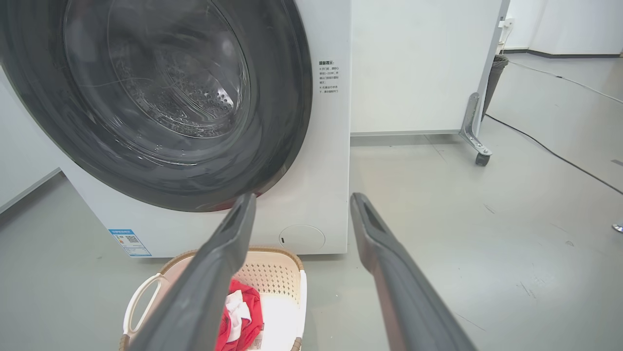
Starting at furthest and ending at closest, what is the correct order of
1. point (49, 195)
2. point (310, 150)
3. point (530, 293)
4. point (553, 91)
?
point (553, 91)
point (49, 195)
point (530, 293)
point (310, 150)

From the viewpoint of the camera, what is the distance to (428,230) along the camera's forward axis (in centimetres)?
69.6

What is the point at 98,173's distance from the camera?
1.488ft

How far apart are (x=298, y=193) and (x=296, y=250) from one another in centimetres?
17.7

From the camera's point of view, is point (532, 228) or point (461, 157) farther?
point (461, 157)

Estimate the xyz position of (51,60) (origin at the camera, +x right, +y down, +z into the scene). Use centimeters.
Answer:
(-41.1, -21.3, 35.3)

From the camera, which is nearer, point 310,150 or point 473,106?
point 310,150

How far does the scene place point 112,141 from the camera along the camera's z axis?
1.453 ft

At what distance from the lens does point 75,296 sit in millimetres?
626

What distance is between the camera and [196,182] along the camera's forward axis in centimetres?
45.7

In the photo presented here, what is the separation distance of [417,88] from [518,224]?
1.936ft

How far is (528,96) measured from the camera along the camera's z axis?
1.529 meters

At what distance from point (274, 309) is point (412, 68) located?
0.930 meters

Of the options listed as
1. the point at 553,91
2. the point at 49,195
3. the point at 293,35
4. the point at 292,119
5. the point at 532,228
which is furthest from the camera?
the point at 553,91

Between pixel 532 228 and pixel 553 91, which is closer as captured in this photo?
pixel 532 228

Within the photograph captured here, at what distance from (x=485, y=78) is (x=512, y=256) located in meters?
0.696

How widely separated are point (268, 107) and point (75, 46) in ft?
1.049

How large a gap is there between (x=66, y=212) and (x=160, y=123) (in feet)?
2.933

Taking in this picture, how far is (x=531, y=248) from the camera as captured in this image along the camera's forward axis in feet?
2.004

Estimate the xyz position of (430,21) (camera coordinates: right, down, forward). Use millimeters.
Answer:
(402, -588, 794)

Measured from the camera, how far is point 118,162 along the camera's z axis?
1.477 feet

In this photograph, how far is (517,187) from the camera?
0.810 m

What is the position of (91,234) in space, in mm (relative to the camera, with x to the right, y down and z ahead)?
(-790, 141, 834)
